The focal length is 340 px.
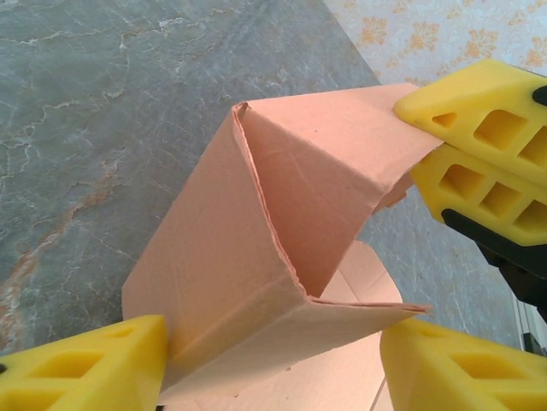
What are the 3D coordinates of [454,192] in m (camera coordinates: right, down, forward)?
(0.061, -0.005, 0.110)

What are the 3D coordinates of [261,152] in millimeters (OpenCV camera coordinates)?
(-2, -12, 78)

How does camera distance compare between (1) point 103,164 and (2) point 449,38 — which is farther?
(2) point 449,38

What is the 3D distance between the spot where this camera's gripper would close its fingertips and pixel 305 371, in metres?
0.116

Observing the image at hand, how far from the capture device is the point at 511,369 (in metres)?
0.064

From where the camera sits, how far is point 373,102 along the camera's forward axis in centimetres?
11.1

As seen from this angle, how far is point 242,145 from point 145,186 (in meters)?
0.117

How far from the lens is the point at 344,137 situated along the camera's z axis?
80mm

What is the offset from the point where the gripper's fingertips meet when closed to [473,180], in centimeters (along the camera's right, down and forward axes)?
(6.4, -4.3, 1.3)

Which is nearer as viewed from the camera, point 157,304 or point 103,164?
point 157,304

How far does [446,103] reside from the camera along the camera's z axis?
10.0 cm

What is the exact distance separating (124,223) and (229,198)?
0.331ft

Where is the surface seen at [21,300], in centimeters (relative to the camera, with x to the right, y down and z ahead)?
(-8.9, 3.4, 12.0)

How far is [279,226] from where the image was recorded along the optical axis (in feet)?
0.251

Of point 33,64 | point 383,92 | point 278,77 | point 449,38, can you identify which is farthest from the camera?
point 449,38

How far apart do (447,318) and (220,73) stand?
336 millimetres

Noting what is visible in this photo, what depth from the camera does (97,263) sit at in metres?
0.143

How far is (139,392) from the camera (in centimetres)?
7.6

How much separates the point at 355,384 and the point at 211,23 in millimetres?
310

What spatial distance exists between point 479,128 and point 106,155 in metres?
0.162

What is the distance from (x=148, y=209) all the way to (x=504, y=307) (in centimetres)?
57.2

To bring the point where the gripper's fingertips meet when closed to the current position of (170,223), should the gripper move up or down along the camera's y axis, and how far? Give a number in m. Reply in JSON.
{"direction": "up", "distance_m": 0.029}

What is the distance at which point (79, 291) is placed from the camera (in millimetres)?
134

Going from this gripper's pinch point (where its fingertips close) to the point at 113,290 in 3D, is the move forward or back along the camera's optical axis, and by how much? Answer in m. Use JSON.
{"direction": "forward", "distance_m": 0.049}

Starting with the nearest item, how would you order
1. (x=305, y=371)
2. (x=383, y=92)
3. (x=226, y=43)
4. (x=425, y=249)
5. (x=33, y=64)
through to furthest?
(x=383, y=92), (x=33, y=64), (x=305, y=371), (x=226, y=43), (x=425, y=249)

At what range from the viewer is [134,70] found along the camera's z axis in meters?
0.209
